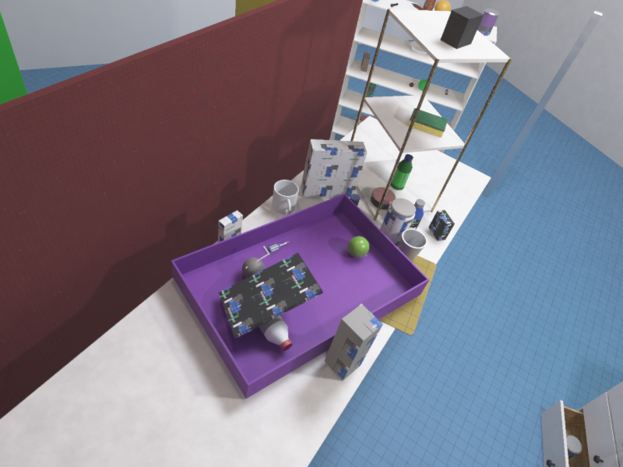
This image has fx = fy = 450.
Can you estimate how far the box seen at (353, 341) is from the surface at (332, 114)? Answer: 1.31 m.
Say the depth of the box seen at (353, 341). Answer: 1.01 m.
Depth-wise, the surface at (395, 197) or the ball seen at (252, 267): which comes first? Answer: The ball seen at (252, 267).
Compared with the surface at (33, 219), is the sponge seen at (429, 123) closer to the camera? (Y/N) Answer: N.
